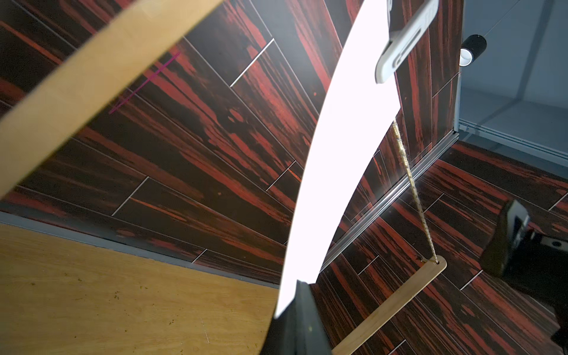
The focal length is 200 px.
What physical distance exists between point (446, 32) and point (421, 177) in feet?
1.542

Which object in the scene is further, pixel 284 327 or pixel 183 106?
pixel 183 106

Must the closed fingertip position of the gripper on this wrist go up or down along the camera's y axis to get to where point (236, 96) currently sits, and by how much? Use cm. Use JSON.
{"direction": "up", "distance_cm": 19.2}

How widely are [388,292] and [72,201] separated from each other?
0.866 meters

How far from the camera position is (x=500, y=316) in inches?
21.16

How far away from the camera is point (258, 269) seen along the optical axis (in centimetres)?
69.4

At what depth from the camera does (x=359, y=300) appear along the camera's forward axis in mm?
732

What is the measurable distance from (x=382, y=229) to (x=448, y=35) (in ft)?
2.007

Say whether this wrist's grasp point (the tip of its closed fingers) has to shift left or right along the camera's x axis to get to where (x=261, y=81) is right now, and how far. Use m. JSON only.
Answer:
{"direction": "left", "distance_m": 0.054}

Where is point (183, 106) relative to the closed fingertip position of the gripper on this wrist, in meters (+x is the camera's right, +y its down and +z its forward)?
(-0.180, -0.166, 0.238)

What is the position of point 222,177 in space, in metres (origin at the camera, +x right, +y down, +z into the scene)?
(-0.151, -0.005, 0.437)

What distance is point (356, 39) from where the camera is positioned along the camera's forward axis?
71 mm

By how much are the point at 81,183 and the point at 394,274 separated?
86.8 cm

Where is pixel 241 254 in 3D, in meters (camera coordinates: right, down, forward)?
(-0.151, 0.215, 0.611)

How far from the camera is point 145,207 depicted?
0.400 metres

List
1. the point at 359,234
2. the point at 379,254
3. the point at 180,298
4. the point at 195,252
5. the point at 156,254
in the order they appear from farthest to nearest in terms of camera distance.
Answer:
the point at 359,234 > the point at 379,254 > the point at 195,252 > the point at 156,254 > the point at 180,298

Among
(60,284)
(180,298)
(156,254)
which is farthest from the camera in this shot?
(156,254)

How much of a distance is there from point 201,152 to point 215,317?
14.00 inches

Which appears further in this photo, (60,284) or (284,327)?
(60,284)

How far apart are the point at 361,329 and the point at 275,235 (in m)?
0.316

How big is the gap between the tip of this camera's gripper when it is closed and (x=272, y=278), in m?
0.741

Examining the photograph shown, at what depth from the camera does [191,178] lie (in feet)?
1.336

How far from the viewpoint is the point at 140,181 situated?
14.47 inches

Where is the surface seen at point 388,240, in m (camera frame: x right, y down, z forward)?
(0.375, 0.221, 0.769)

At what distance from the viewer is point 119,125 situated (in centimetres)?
30.9

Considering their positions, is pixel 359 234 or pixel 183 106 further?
pixel 359 234

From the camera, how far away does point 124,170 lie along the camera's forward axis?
347mm
